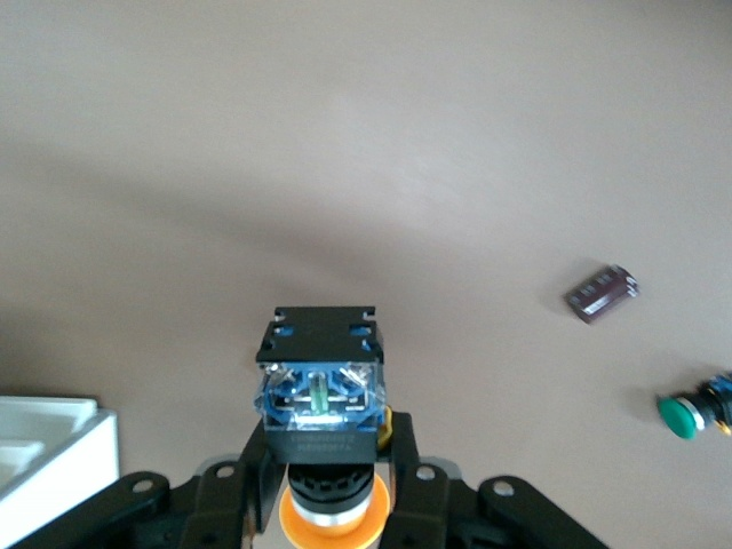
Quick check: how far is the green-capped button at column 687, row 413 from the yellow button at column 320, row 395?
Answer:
around 16.4 inches
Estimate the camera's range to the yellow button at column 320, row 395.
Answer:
around 5.0 inches
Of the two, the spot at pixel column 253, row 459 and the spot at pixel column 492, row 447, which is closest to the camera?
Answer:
the spot at pixel column 253, row 459
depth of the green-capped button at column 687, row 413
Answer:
around 15.7 inches
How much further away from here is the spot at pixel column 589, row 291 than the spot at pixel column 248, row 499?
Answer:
around 10.8 inches
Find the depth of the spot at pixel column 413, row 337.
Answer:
around 16.4 inches
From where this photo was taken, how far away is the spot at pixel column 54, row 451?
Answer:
around 14.2 inches
